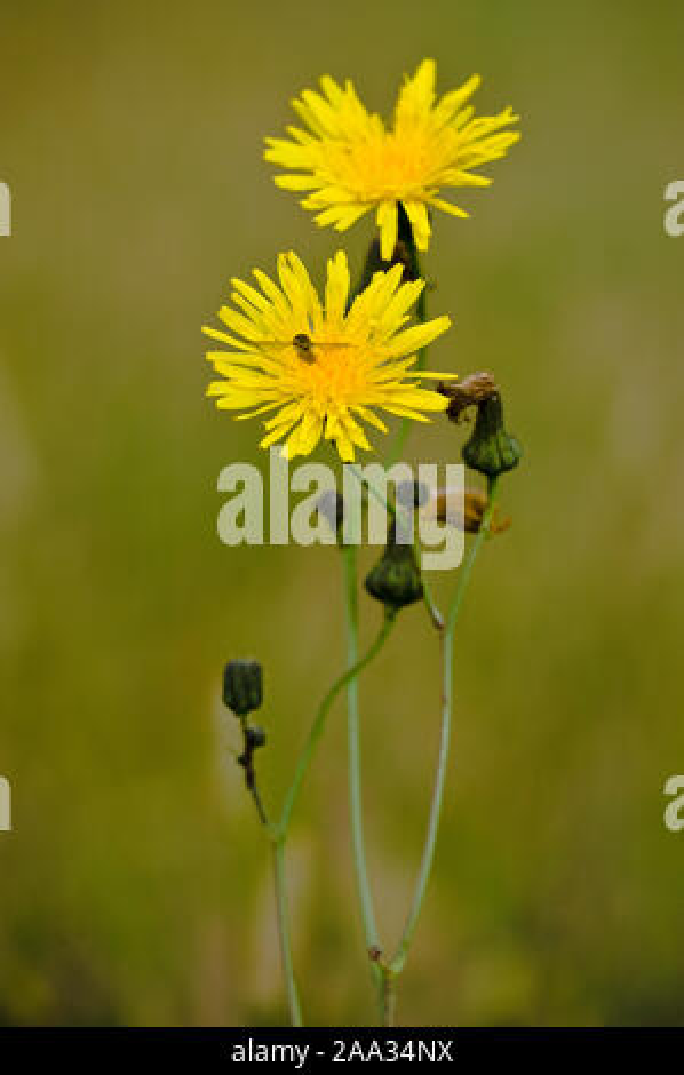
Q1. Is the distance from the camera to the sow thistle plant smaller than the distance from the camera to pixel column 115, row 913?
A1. Yes.

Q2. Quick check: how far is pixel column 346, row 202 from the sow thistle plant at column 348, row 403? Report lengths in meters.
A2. roughly 0.037 m

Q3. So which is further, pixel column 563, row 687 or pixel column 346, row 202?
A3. My answer is pixel column 563, row 687.

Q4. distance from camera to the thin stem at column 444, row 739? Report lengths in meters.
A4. About 0.361 m from the camera.

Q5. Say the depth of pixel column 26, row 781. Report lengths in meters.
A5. Roughly 0.483 m.

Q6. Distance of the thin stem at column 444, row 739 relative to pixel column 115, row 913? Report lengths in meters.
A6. About 0.136 m apart.

